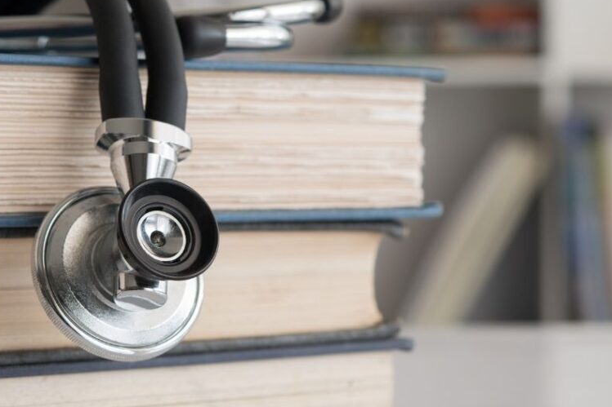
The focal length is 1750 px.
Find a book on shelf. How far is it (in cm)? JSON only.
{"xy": [605, 224], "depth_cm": 168.4}
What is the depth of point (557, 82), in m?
1.740
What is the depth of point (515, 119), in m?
1.932
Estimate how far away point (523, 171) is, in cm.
173.2
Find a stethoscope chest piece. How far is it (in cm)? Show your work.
Pixel: (109, 281)
Edge pixels: (49, 213), (169, 348)
Apparent size = √((169 - 49)² + (348 - 213)²) = 181 px
Actual size ≈ 5.3 cm
Depth = focal length × actual size / apparent size = 1750 × 5.3 / 181 = 51.2 cm
